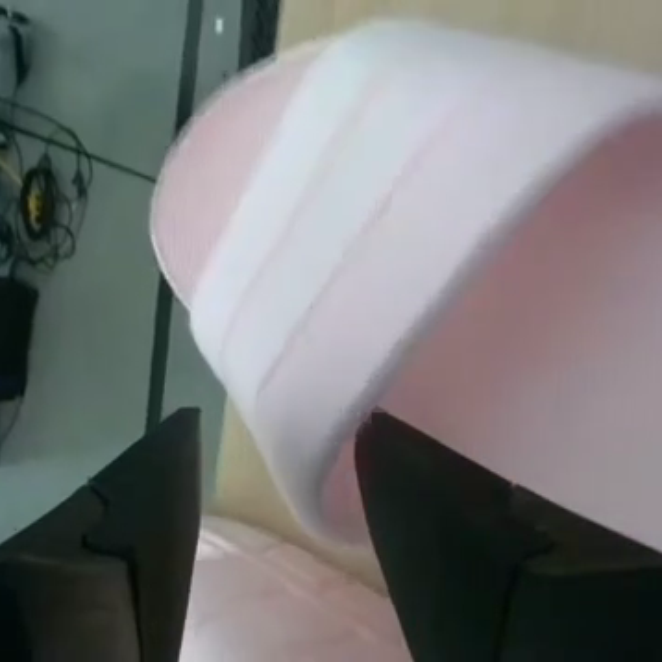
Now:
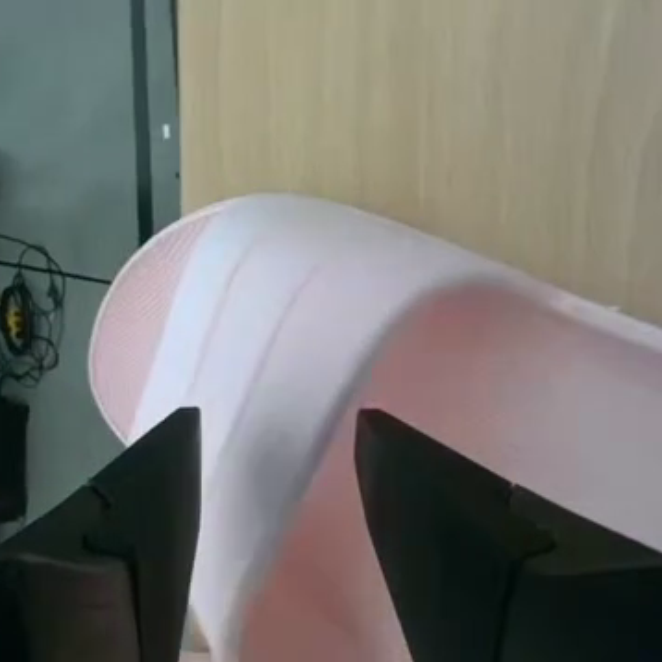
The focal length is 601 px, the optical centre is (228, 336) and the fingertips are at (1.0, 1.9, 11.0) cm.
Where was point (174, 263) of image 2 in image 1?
[273, 98]
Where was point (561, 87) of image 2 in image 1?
out of view
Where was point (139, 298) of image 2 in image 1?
[224, 135]
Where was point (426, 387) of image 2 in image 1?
[570, 264]
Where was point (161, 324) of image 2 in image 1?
[247, 164]
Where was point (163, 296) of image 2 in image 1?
[256, 138]
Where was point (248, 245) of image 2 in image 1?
[371, 79]
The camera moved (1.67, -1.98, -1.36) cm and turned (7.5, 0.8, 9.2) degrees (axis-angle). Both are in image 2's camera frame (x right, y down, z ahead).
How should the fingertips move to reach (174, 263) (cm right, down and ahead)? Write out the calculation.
Same point in image 1: (273, 98)
Lens distortion: small
With the camera's turn undone = (273, 98) rotated by (-7.5, -0.8, -9.2) degrees = (232, 182)
Parallax in y = 182 - 263 = -81 px
Pixels from centre = 182 - 336 = -154 px
Depth = (focal length * move down - pixels from centre * move ahead) / parallax = (601 * (-1.98) - (-154) * (-1.36)) / (-81) = (-1189.98 - 209.44) / (-81) = -1399.42 / (-81) = 17.3 cm
Right of the camera = (x - centre x) * depth / focal length = (174 - 228) * 17.3 / 601 = -1.6 cm
Down from the camera = (y - centre y) * depth / focal length = (263 - 336) * 17.3 / 601 = -2.1 cm
Offset = (right, down, depth) - fingertips = (-1.6, -2.1, 17.3) - (1.0, 1.9, 11.0) = (-2.6, -4.0, 6.3) cm
Between the fingers? no
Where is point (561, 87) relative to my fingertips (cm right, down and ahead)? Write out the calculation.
Same point in image 1: out of view, so can't triangulate
Depth ~ 13.1 cm
Right of the camera ~ 7.4 cm
Down from the camera ~ -5.5 cm
Offset = (right, down, depth) - fingertips = (7.4, -5.5, 13.1) - (1.0, 1.9, 11.0) = (6.4, -7.4, 2.1) cm
Between the fingers? no
